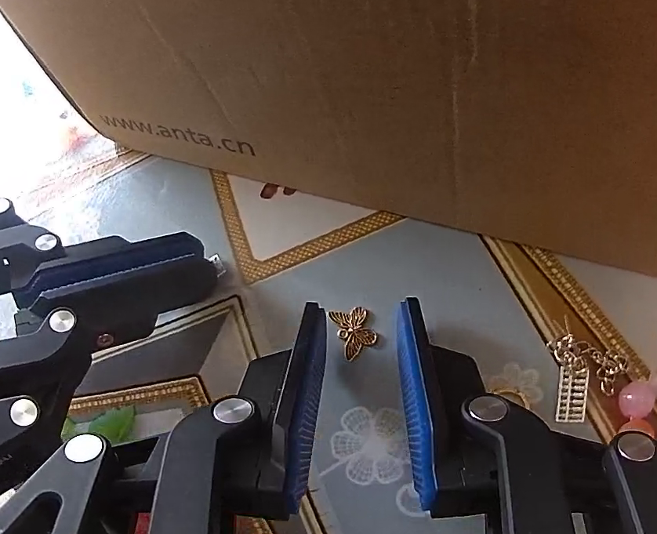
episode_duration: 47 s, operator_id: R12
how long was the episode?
The episode lasted 47 s.
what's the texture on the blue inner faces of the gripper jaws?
fine parallel ridges
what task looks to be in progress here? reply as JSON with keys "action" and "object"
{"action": "pick up", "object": "small gold butterfly charm"}
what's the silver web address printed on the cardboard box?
The web address on the box is printed in dark lettering, not silver, and reads www.anta.cn.
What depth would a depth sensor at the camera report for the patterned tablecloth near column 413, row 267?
13.5 cm
